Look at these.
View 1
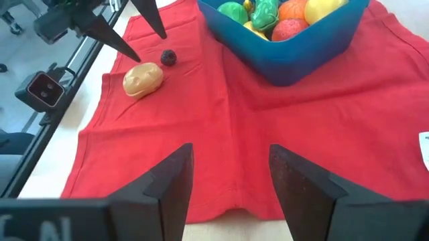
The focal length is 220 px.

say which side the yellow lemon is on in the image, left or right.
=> Right.
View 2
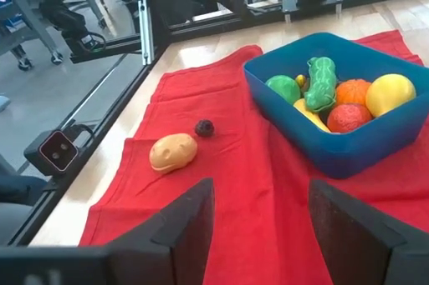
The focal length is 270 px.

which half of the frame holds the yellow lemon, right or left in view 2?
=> Right.
